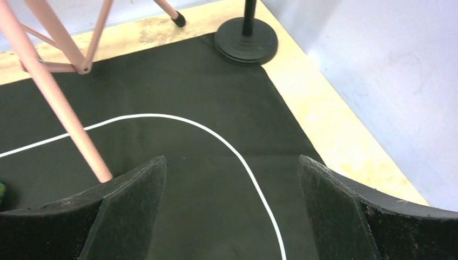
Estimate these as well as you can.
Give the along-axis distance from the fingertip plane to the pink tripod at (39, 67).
8.6 cm
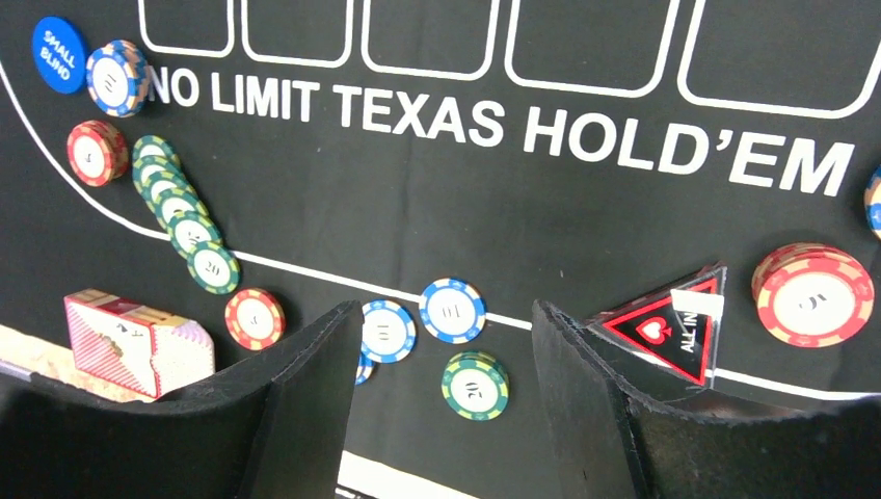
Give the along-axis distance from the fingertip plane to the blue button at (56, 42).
23.0 cm
